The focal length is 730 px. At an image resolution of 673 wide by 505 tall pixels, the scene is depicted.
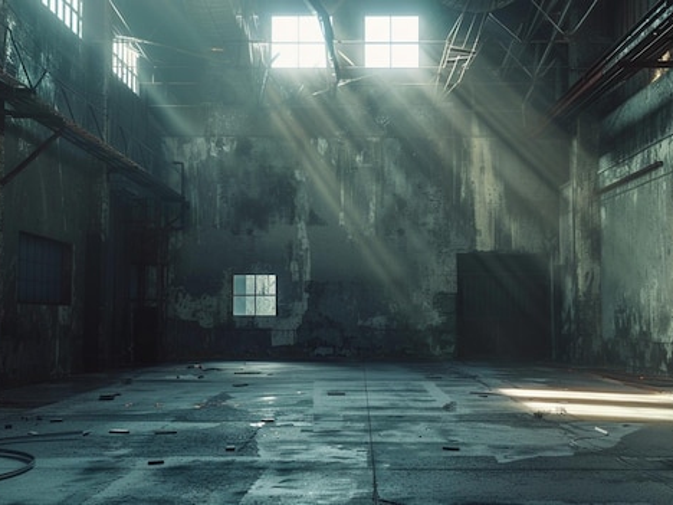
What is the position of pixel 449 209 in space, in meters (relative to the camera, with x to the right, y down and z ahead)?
(3.03, -1.16, 19.54)

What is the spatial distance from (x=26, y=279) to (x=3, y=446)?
7.23m

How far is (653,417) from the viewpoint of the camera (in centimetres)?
820

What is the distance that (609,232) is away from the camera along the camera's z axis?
639 inches

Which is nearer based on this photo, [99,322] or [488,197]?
[99,322]

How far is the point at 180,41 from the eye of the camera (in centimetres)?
1802

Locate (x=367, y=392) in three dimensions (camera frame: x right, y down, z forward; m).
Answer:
(0.48, 2.13, 11.18)

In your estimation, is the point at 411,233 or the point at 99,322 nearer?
the point at 99,322

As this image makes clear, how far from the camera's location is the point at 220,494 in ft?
15.7

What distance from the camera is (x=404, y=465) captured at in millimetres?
5618

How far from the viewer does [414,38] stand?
19.7m

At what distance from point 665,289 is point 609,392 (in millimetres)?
3097

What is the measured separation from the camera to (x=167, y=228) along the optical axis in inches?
771

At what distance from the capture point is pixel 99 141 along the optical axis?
43.0 ft

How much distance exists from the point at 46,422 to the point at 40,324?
5.85 m

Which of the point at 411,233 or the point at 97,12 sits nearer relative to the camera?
the point at 97,12

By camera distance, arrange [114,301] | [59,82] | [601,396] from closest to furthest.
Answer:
[601,396]
[59,82]
[114,301]

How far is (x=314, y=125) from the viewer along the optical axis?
778 inches

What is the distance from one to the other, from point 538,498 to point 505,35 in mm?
15624

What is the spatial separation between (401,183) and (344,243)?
7.38ft

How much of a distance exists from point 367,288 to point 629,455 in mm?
13529

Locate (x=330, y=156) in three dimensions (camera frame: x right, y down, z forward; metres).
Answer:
(-0.17, -2.60, 19.72)

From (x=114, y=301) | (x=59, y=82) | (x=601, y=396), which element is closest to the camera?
(x=601, y=396)
